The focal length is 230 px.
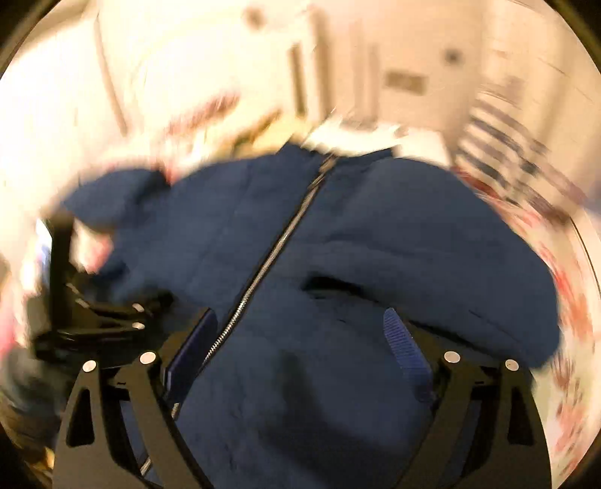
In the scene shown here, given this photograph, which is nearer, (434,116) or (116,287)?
(116,287)

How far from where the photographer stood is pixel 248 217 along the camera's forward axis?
256 mm

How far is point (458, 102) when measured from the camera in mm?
634

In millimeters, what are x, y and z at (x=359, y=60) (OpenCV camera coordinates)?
(235, -764, 691)

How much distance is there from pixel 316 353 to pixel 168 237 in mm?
227

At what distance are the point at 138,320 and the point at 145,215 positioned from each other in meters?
0.202

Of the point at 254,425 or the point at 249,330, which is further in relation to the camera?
the point at 249,330

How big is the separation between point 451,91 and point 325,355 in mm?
1026

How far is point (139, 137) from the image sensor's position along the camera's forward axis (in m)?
1.157

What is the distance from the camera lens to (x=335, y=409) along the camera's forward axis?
4.34 inches

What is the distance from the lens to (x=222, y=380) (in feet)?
0.413

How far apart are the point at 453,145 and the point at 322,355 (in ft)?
3.411

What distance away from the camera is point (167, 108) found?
1143 millimetres

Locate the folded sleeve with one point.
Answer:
[450, 263]

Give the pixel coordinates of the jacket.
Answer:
(338, 245)

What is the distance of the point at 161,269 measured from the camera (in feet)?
0.743

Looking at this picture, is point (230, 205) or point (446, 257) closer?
point (446, 257)

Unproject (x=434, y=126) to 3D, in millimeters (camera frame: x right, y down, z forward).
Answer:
(562, -515, 763)

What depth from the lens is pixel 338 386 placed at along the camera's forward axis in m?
0.120
